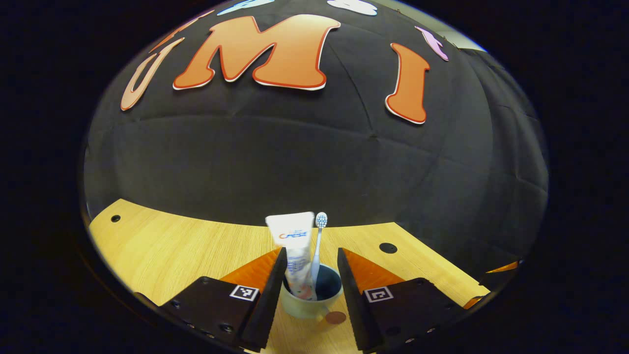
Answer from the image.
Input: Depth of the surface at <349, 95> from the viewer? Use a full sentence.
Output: The surface at <349, 95> sits 30.5 cm from the camera.
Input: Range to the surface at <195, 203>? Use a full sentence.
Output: The surface at <195, 203> appears at a camera distance of 34.4 cm.
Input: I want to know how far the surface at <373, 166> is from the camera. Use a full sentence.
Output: The depth of the surface at <373, 166> is 39.7 cm.
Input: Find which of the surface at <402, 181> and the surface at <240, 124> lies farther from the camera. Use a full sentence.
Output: Between the surface at <402, 181> and the surface at <240, 124>, the object deeper in the scene is the surface at <402, 181>.
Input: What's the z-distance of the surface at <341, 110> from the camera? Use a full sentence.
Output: The distance from the camera to the surface at <341, 110> is 31.8 cm.
